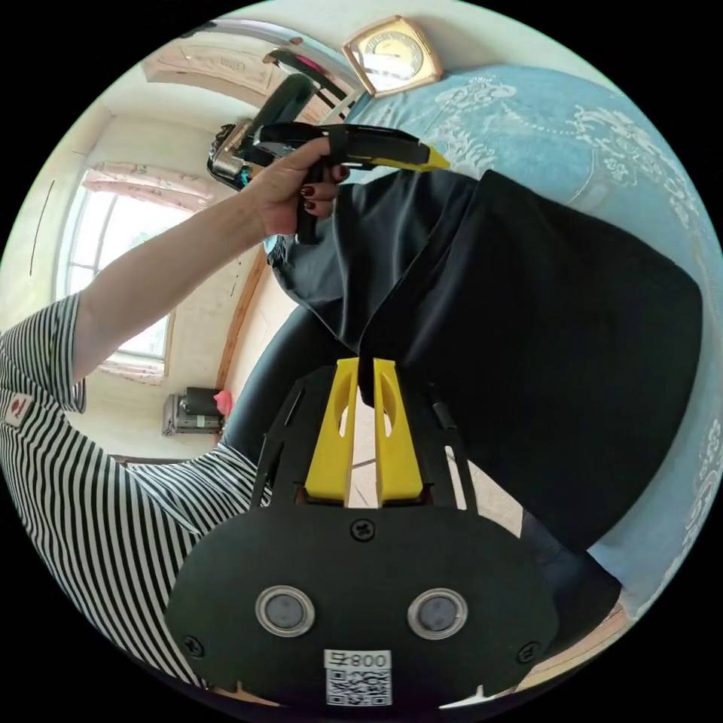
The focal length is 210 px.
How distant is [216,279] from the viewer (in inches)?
102.07

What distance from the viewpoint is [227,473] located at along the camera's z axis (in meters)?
0.300

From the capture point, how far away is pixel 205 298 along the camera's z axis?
2.635 metres

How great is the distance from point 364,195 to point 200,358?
397.2 cm

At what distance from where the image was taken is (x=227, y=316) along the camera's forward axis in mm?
3017

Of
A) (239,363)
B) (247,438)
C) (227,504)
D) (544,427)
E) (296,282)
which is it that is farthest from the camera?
(239,363)

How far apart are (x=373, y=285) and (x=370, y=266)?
0.041 meters

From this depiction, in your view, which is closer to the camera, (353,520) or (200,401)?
(353,520)

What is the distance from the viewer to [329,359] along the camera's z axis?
39.7cm

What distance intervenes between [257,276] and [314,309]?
128.89 inches

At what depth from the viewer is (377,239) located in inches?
13.45

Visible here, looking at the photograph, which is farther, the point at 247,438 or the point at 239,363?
the point at 239,363

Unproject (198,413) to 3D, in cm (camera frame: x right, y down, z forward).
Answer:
(-297.9, 81.2, 304.9)

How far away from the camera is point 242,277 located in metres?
2.813

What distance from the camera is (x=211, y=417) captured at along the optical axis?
3213mm

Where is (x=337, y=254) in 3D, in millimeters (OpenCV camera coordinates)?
(-53, -222, 382)

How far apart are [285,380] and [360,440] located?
0.844 meters

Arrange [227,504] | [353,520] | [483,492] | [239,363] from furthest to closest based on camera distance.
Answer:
[239,363]
[483,492]
[227,504]
[353,520]

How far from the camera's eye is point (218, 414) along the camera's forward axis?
128.26 inches

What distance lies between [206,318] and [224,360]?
0.821m

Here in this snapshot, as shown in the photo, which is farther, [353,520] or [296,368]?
[296,368]

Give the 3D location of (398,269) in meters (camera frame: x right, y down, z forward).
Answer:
(0.050, -0.149, 0.298)

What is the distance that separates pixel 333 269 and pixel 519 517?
43.45 inches
